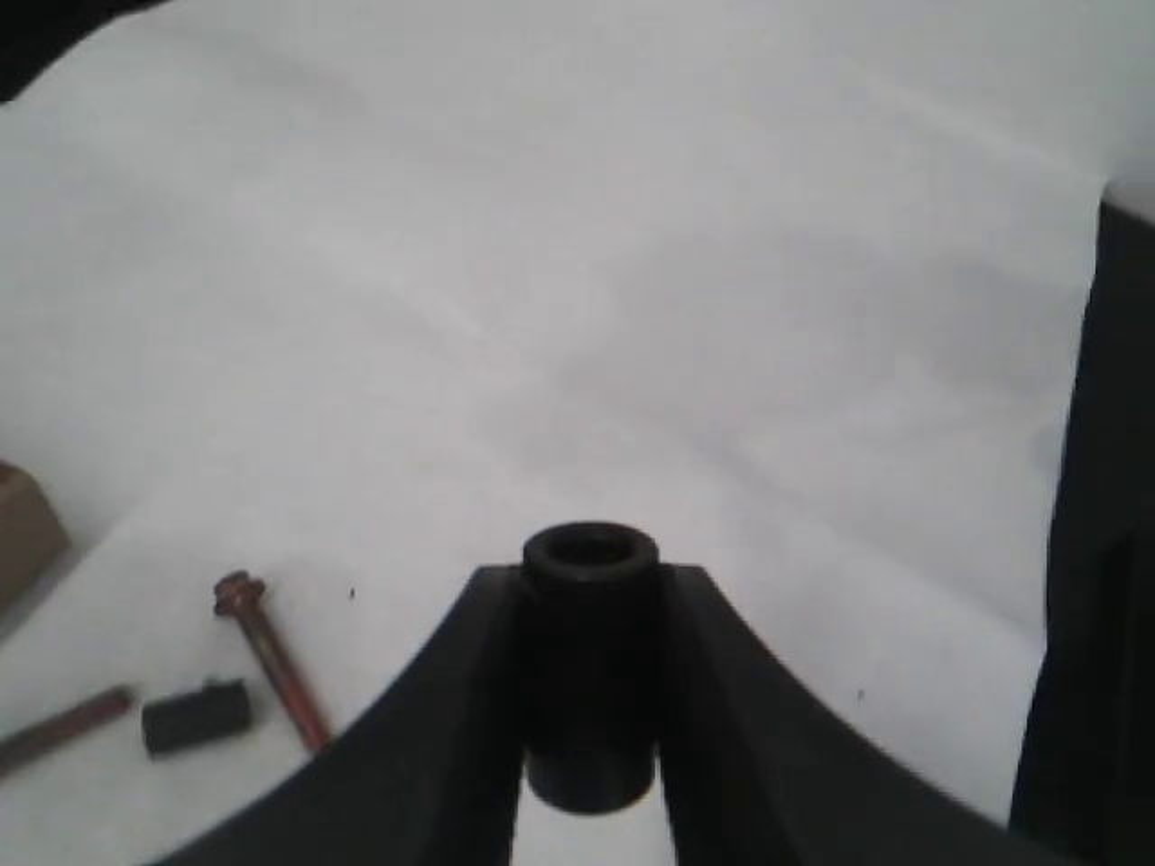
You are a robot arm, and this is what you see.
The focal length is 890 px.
If you measured the black sleeve at pixel (589,697) with a tape, what would you get along its longest side? I need it in m.
Answer:
0.035 m
For my lab report, what is the width of the black sleeve at pixel (589,697)? I need it in m.
Answer:
0.015 m
Estimate depth: the black sleeve at pixel (589,697). I need it in m.
Answer:
0.104 m
